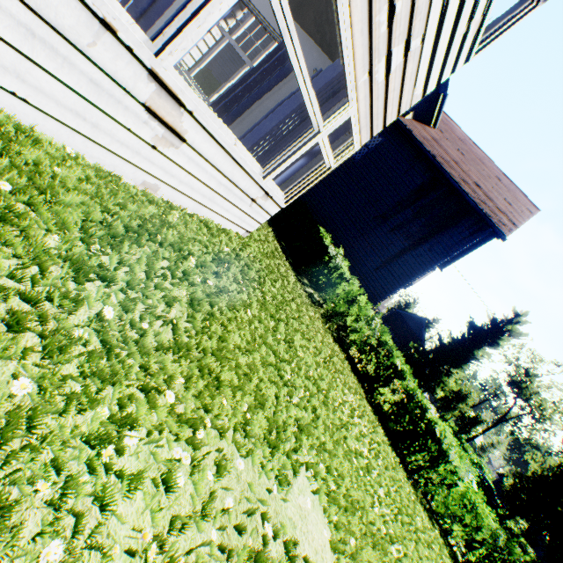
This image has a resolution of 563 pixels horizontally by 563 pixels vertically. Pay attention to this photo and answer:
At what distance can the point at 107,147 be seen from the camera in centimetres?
237

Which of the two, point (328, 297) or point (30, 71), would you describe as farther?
point (328, 297)

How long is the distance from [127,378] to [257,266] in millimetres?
3298

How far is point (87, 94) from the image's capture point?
197 cm

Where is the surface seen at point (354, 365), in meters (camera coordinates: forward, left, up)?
(9.19, -2.40, -2.74)

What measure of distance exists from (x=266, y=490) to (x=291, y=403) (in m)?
1.30

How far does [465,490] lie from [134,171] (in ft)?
35.8

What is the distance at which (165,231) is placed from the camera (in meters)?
2.83

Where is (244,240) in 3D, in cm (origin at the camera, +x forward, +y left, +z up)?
(504, 65, 73)

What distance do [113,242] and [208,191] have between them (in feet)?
5.69

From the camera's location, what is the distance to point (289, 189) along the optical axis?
486cm

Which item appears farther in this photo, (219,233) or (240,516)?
(219,233)

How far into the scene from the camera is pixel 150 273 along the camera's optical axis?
224cm

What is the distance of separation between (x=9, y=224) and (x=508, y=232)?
48.8ft

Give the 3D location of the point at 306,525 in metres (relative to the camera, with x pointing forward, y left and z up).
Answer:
(2.57, -0.23, -2.23)

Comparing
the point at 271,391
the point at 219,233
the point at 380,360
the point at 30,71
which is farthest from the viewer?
the point at 380,360

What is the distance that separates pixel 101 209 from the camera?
214 cm

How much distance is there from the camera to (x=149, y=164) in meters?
2.73

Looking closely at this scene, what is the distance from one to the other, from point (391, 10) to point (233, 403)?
4.02m

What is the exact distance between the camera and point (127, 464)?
4.91ft

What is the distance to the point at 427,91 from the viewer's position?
4.32m

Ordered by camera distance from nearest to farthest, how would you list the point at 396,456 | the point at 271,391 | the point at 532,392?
the point at 271,391 → the point at 396,456 → the point at 532,392

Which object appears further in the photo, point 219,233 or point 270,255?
point 270,255
